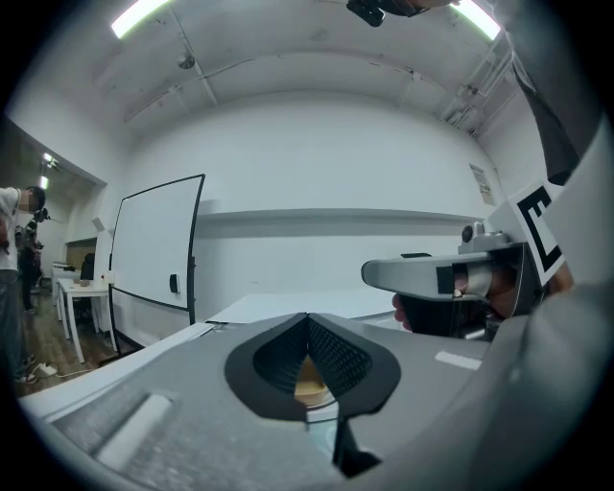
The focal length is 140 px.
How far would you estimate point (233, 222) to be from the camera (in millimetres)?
1101

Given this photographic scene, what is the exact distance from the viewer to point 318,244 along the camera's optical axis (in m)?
1.07

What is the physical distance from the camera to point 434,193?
101.9 cm

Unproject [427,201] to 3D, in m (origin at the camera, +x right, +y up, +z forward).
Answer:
(1.027, 0.360, 1.000)

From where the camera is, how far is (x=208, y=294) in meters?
1.00

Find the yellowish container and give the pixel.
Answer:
[309,383]

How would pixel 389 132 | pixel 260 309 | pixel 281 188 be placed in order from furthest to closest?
pixel 389 132
pixel 281 188
pixel 260 309

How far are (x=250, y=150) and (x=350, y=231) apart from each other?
42.99 inches

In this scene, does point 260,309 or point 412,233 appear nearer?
point 260,309

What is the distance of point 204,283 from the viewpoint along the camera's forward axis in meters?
1.02

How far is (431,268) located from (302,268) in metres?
0.98

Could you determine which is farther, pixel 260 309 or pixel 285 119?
pixel 285 119

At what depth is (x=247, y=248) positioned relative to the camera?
3.497 feet

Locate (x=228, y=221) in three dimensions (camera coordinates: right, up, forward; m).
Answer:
(-0.646, 0.190, 1.103)

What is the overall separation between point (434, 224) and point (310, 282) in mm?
1252

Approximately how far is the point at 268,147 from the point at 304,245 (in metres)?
0.90

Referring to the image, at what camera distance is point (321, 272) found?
1033 millimetres

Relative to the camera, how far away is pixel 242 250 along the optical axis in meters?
1.06
